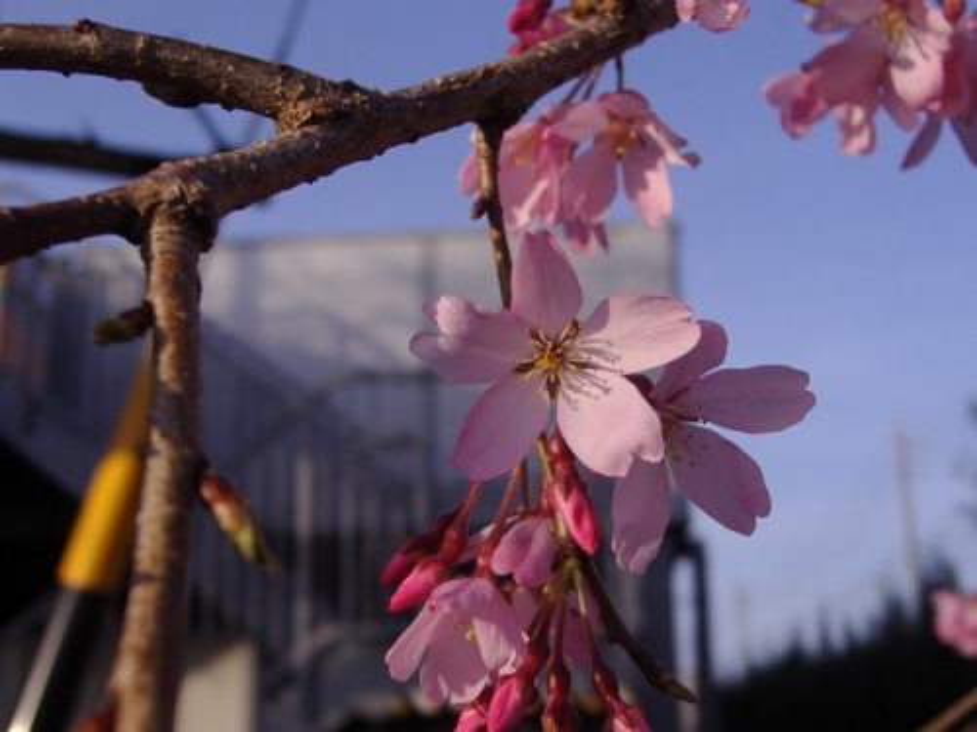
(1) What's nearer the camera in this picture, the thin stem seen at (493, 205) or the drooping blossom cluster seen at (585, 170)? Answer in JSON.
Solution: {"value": "thin stem"}
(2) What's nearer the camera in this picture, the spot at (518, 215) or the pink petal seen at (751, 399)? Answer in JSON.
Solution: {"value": "pink petal seen at (751, 399)"}
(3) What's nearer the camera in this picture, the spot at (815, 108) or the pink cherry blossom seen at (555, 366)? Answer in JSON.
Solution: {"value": "pink cherry blossom seen at (555, 366)"}
